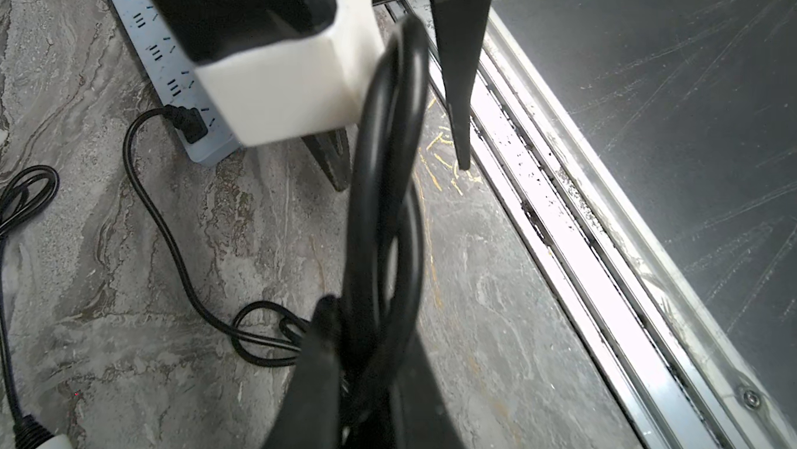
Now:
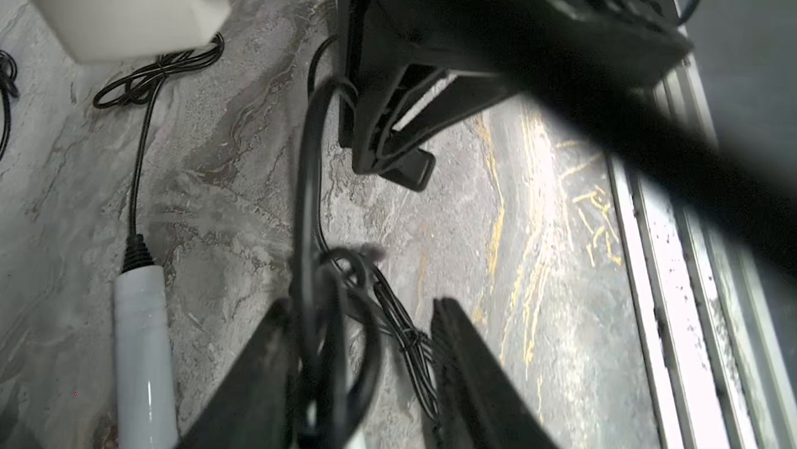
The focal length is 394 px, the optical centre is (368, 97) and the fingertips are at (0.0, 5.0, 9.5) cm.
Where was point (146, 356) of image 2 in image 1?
out of view
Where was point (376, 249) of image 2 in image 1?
[276, 288]
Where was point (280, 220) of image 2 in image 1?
[175, 314]
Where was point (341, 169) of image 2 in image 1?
[217, 232]
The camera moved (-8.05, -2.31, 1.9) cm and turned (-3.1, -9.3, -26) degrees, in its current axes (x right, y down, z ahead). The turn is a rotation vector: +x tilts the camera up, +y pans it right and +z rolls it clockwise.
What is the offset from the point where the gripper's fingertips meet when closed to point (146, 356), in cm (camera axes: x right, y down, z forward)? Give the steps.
Match in image 1: out of view, so can't triangulate
Depth by eye ~ 27.4 cm
Right of the camera ~ -15.4 cm
Down from the camera ~ 16.9 cm
Offset = (right, down, depth) - fingertips = (-15.4, 16.9, 27.4) - (0.0, 5.0, 9.5) = (-15.4, 11.9, 17.9) cm
Between the fingers? no
